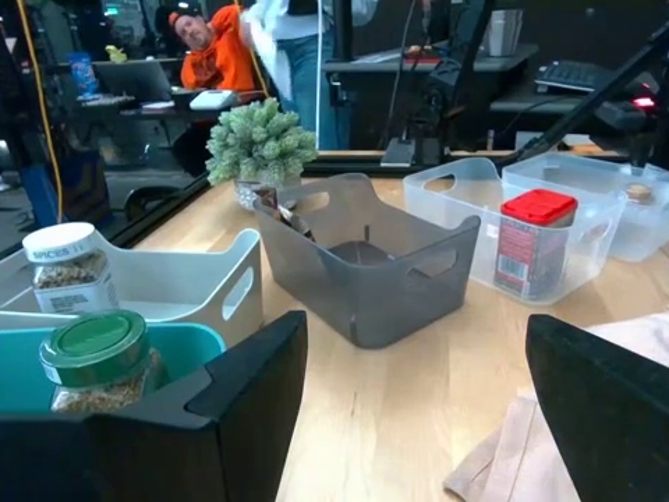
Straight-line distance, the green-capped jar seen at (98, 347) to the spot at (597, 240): 41.0 cm.
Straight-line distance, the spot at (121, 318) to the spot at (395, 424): 17.9 cm.
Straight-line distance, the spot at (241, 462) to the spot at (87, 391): 17.2 cm.
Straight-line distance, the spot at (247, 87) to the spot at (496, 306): 215.5 cm.
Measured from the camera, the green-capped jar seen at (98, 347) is 20.9 cm away.
